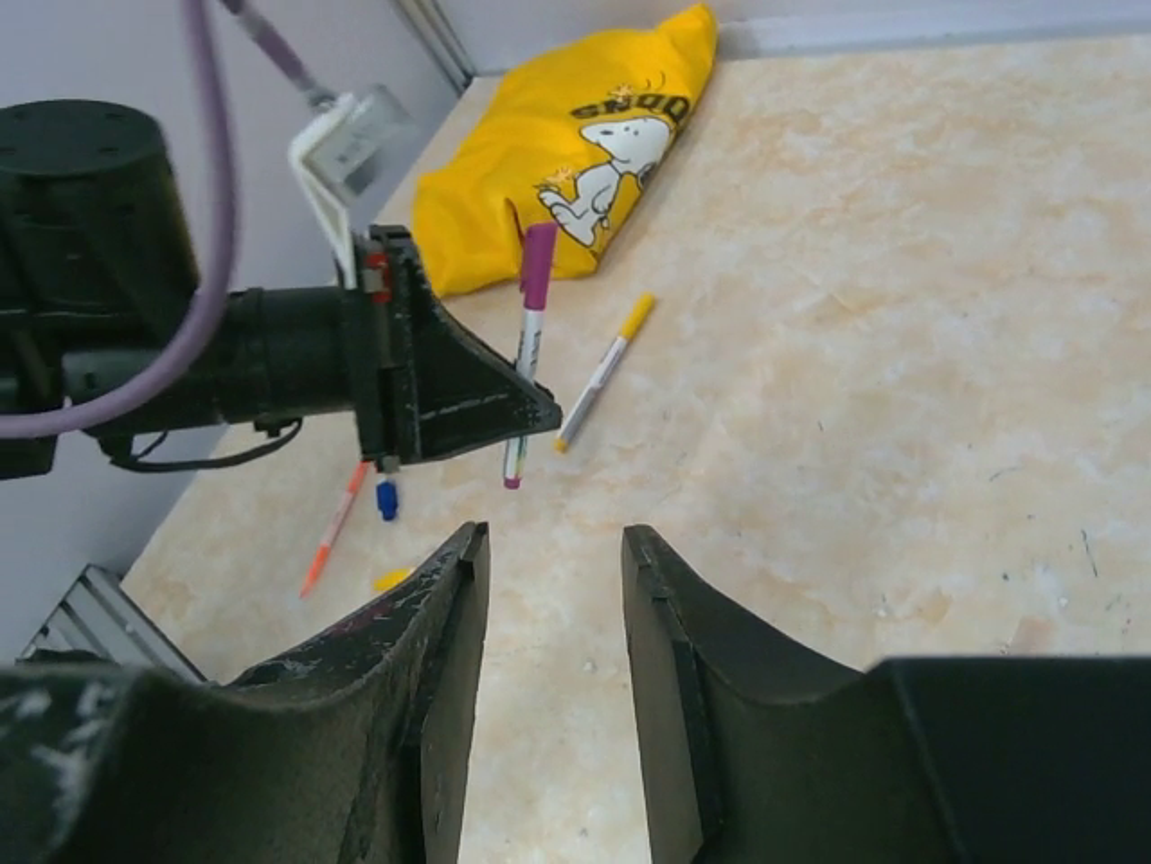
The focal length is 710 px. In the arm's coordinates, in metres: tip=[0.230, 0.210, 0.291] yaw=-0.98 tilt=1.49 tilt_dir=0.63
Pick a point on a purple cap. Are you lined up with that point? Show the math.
Purple cap: pixel (542, 234)
Spot straight below the gripper: (806, 757)
Offset right in the image: about -0.045 m
Offset up in the image: about 0.194 m
Image right, in the arm's axes = (cos(yaw), sin(yaw)) = (cos(-0.98), sin(-0.98)) = (0.557, -0.830)
Image up, in the arm's axes = (-sin(yaw), cos(yaw)) = (0.830, 0.557)
Move = offset right * image right + offset up * image up = -0.045 * (0.557, -0.830) + 0.194 * (0.830, 0.557) = (0.136, 0.145) m
Goal = tip + move = (0.230, 0.210) + (0.136, 0.145) = (0.366, 0.355) m
Distance to move = sqrt(0.136^2 + 0.145^2) = 0.199 m
Lined up (within 0.02 m)? 0.199 >= 0.02, so no
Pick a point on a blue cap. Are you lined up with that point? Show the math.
Blue cap: pixel (385, 490)
Spot straight below the gripper: (806, 757)
Offset right in the image: about -0.292 m
Offset up in the image: about 0.222 m
Image right, in the arm's axes = (cos(yaw), sin(yaw)) = (cos(-0.98), sin(-0.98)) = (0.557, -0.830)
Image up, in the arm's axes = (-sin(yaw), cos(yaw)) = (0.830, 0.557)
Move = offset right * image right + offset up * image up = -0.292 * (0.557, -0.830) + 0.222 * (0.830, 0.557) = (0.022, 0.366) m
Goal = tip + move = (0.230, 0.210) + (0.022, 0.366) = (0.252, 0.576) m
Distance to move = sqrt(0.022^2 + 0.366^2) = 0.367 m
Lined up (within 0.02 m)? 0.367 >= 0.02, so no
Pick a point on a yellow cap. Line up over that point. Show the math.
Yellow cap: pixel (644, 301)
Spot straight below the gripper: (806, 757)
Offset right in the image: about -0.058 m
Offset up in the image: about 0.328 m
Image right, in the arm's axes = (cos(yaw), sin(yaw)) = (cos(-0.98), sin(-0.98)) = (0.557, -0.830)
Image up, in the arm's axes = (-sin(yaw), cos(yaw)) = (0.830, 0.557)
Move = offset right * image right + offset up * image up = -0.058 * (0.557, -0.830) + 0.328 * (0.830, 0.557) = (0.240, 0.231) m
Goal = tip + move = (0.230, 0.210) + (0.240, 0.231) = (0.470, 0.441) m
Distance to move = sqrt(0.240^2 + 0.231^2) = 0.333 m
Lined up before the move (within 0.02 m)? 0.333 >= 0.02, so no
